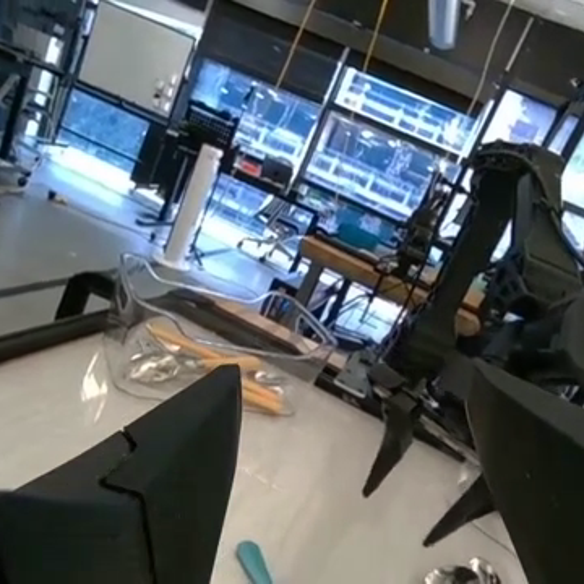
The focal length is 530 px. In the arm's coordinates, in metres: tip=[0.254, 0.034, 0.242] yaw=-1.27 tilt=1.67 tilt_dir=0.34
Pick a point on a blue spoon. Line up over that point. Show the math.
Blue spoon: at (249, 552)
Going straight down, the gripper lands: below the picture
Offset right in the picture ~ 0.050 m
Offset up in the picture ~ 0.247 m
Picture right, in the arm's axes = (cos(yaw), sin(yaw)) = (cos(-1.27), sin(-1.27)) = (0.296, -0.955)
Picture up, in the arm's axes = (-sin(yaw), cos(yaw)) = (0.955, 0.296)
Move = offset right * picture right + offset up * picture up = 0.050 * (0.296, -0.955) + 0.247 * (0.955, 0.296) = (0.251, 0.025) m
Target = tip + move = (0.254, 0.034) + (0.251, 0.025) = (0.505, 0.059) m
Distance to move = sqrt(0.251**2 + 0.025**2) = 0.252 m
Lined up already (within 0.02 m)? 0.252 >= 0.02, so no
